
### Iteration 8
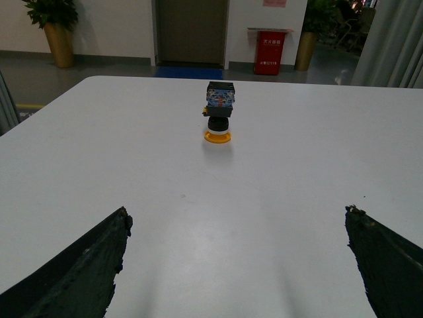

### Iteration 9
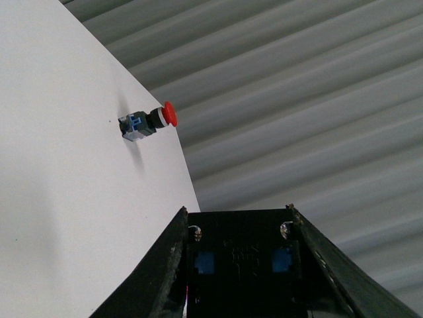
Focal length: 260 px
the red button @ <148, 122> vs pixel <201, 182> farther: Pixel <201, 182>.
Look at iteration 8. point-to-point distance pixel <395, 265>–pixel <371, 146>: 14.7in.
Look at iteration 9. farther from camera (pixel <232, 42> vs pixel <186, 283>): Pixel <232, 42>.
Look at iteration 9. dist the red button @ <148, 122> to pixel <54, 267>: 8.8in.
